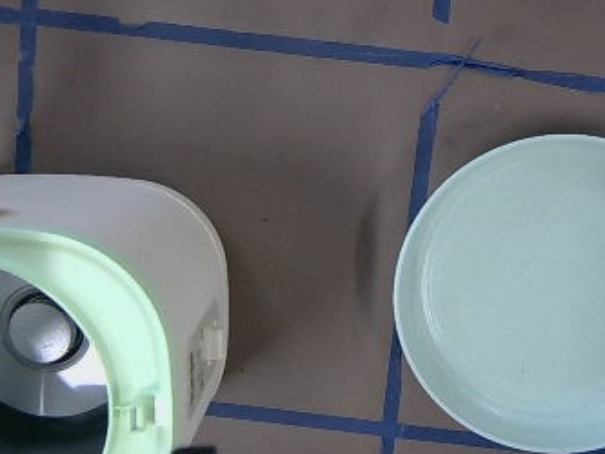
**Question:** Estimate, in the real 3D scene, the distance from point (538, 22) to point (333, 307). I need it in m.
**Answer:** 0.219 metres

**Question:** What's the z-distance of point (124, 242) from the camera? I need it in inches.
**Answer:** 15.9 inches

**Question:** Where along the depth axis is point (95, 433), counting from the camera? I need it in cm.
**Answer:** 50.2 centimetres

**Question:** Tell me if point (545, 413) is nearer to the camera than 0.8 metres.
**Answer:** yes

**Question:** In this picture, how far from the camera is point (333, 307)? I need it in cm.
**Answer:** 54.3 centimetres

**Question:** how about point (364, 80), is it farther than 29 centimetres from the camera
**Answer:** yes

